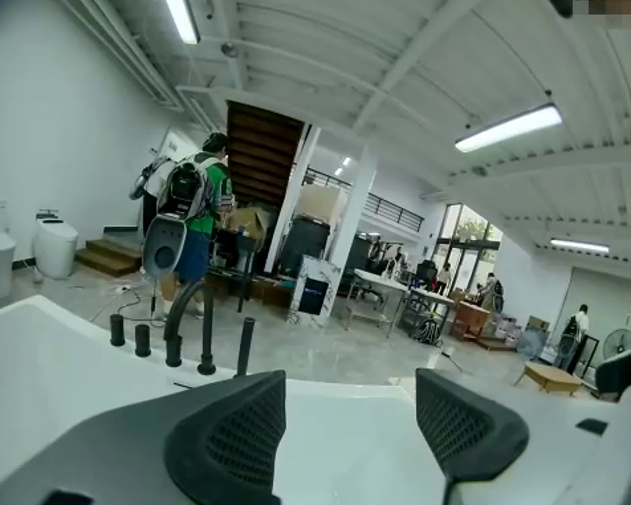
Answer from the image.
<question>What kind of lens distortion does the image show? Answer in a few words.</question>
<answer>Wide-angle, fisheye-like curving</answer>
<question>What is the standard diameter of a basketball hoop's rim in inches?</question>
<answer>A standard basketball hoop's rim is 18 inches in diameter.</answer>
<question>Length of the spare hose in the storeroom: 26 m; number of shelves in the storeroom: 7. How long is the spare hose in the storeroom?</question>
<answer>The spare hose in the storeroom is 26 m long.</answer>
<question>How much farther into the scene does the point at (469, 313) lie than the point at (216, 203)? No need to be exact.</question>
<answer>roughly 1.6 m</answer>
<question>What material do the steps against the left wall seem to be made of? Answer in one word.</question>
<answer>Wood</answer>
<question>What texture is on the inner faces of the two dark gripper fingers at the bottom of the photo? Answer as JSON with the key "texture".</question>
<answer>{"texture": "grid-like"}</answer>
